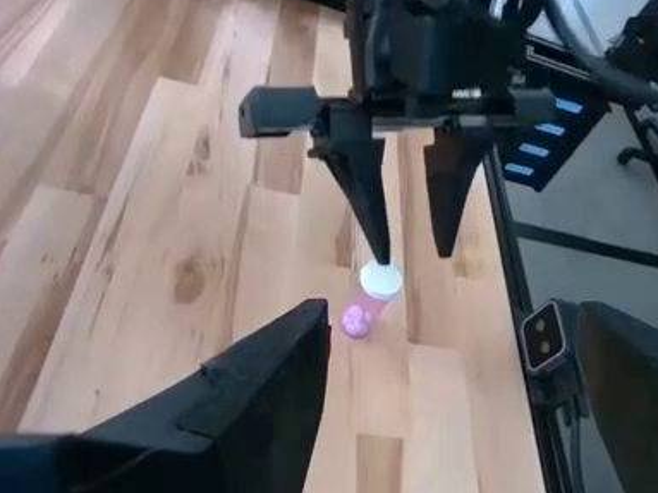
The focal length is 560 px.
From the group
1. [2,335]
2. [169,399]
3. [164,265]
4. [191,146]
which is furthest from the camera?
[191,146]

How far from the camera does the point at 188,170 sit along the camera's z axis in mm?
449

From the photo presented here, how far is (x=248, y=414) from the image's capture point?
0.222ft

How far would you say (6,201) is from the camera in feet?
1.288

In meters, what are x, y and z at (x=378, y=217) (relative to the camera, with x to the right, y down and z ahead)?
(0.027, -0.016, 0.297)

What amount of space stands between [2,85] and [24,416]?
0.855 feet

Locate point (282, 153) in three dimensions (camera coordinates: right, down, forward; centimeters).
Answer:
(-3.8, -8.0, 48.9)

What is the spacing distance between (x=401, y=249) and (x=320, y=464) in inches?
7.29

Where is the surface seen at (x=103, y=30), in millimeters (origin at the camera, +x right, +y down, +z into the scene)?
(-196, -192, 519)

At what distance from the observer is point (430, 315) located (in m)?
0.429

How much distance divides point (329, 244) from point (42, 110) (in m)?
0.234

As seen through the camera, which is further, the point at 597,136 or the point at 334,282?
the point at 597,136

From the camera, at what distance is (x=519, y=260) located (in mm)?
489

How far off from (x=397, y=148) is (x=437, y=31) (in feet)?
0.982

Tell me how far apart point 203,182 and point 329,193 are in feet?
0.330

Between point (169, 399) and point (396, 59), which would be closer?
point (169, 399)

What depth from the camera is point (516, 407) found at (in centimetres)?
39.8

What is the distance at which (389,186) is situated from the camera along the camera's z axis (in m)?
0.502

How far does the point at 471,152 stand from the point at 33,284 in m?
0.273

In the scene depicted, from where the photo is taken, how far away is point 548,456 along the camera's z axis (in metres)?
0.381

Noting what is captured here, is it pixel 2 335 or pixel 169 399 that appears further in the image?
pixel 2 335

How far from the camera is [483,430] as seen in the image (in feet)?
1.251

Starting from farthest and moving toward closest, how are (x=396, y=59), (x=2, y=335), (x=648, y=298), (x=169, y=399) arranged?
1. (x=648, y=298)
2. (x=2, y=335)
3. (x=396, y=59)
4. (x=169, y=399)
